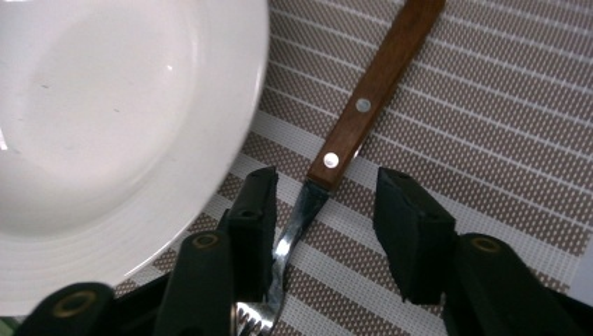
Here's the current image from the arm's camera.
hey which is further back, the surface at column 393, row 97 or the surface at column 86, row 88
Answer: The surface at column 86, row 88
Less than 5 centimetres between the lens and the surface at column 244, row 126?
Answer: No
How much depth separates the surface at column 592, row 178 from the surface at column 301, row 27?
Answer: 3.5 centimetres
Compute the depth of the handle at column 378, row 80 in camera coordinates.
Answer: 13.1 centimetres
